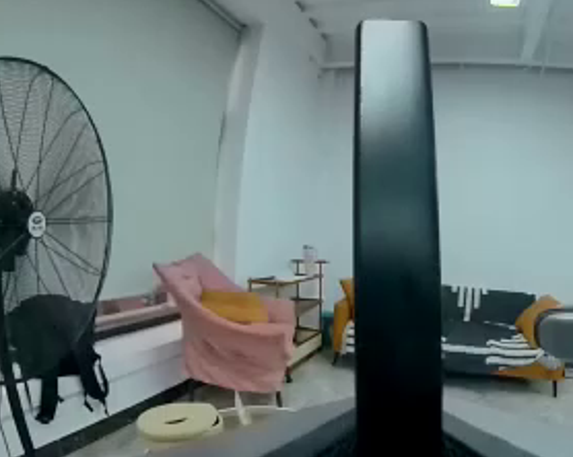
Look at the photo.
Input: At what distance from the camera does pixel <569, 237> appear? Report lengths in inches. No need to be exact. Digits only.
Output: 73
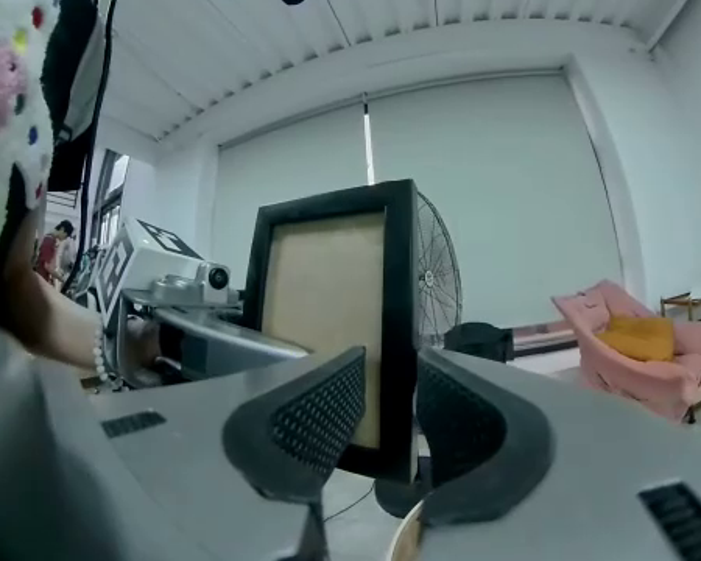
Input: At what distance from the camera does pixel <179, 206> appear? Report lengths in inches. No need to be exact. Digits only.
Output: 89
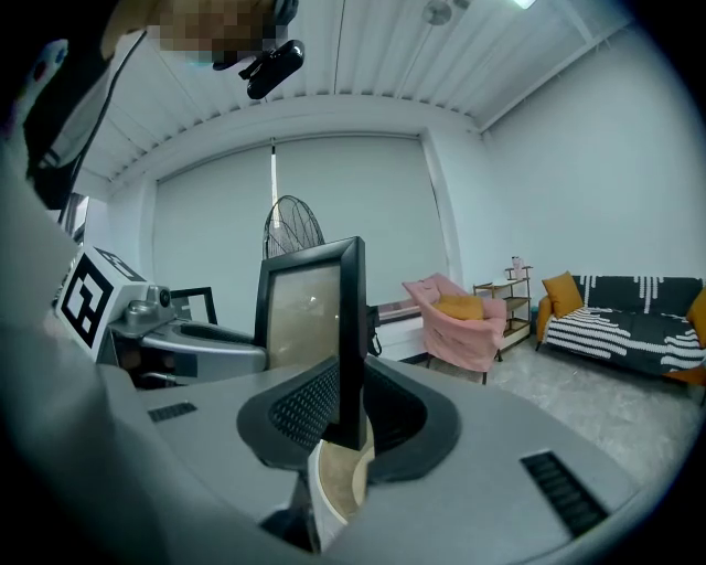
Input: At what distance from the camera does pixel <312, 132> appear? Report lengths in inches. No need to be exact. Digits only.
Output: 60
